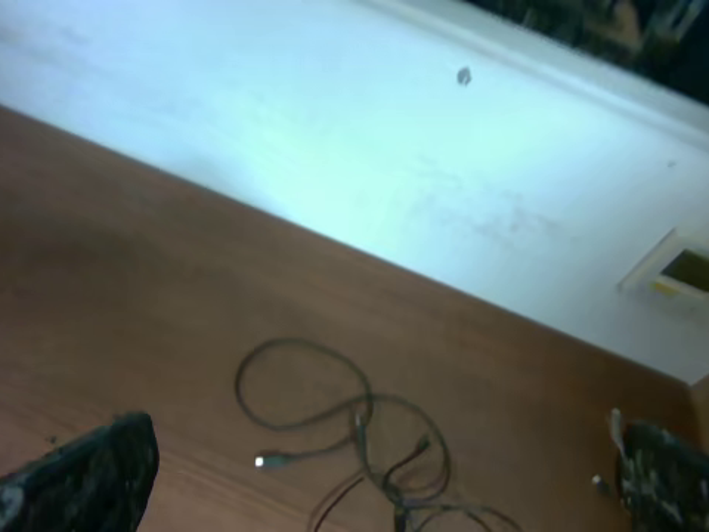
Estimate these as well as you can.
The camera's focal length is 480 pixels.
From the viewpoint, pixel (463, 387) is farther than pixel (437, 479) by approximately 0.095m.
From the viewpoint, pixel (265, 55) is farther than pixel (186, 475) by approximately 0.109m.
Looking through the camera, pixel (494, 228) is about 0.697m away.
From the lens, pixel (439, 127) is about 0.620m away.
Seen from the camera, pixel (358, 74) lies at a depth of 0.608m.
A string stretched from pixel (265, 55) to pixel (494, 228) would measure 0.395m.
